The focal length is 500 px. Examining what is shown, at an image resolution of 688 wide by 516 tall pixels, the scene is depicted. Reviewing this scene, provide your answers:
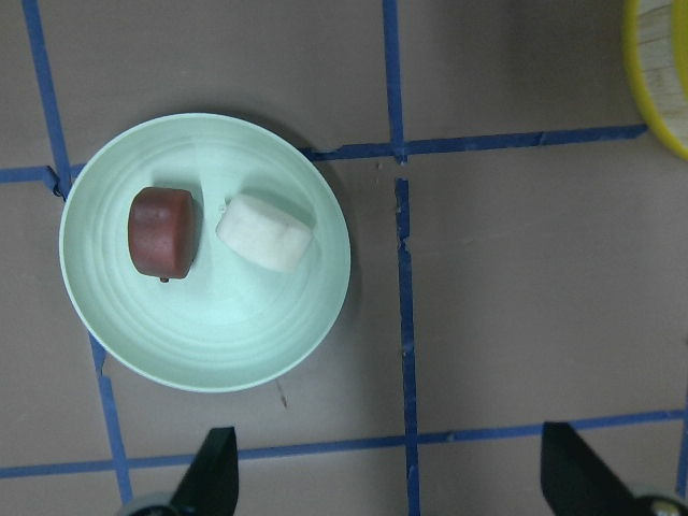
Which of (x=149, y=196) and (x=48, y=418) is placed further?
(x=48, y=418)

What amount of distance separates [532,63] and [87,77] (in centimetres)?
30.5

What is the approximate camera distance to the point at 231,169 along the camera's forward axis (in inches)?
13.87

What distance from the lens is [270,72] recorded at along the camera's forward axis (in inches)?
13.41

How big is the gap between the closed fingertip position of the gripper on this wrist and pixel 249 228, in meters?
0.218

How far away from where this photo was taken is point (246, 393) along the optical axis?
40.0 centimetres

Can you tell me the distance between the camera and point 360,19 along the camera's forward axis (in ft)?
1.096

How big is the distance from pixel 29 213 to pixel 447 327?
0.322 metres

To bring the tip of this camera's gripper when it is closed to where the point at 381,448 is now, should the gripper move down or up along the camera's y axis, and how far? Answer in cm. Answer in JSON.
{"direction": "down", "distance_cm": 10.5}

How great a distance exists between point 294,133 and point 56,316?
0.748 ft

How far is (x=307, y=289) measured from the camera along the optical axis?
0.378 metres

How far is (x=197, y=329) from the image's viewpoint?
383mm

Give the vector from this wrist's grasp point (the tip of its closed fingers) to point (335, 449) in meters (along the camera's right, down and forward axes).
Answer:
(-0.023, 0.104, 0.259)

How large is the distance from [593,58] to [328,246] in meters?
0.228

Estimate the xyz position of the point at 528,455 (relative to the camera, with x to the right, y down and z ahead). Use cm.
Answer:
(15.3, 16.9, 42.4)

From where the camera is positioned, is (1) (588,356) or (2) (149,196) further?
(1) (588,356)

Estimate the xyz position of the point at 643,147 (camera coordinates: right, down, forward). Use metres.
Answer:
(0.216, -0.080, 0.363)

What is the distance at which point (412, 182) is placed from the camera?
0.363 metres

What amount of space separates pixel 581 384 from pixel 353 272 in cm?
21.0

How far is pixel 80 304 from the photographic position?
14.00 inches

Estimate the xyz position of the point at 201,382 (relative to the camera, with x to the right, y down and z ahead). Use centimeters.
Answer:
(-11.2, 9.5, 37.8)

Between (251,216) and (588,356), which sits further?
(588,356)

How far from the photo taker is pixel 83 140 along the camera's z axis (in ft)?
1.140

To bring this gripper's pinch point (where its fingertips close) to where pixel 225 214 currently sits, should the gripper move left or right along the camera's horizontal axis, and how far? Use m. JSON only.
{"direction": "left", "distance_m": 0.099}

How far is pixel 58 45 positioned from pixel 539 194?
349 millimetres
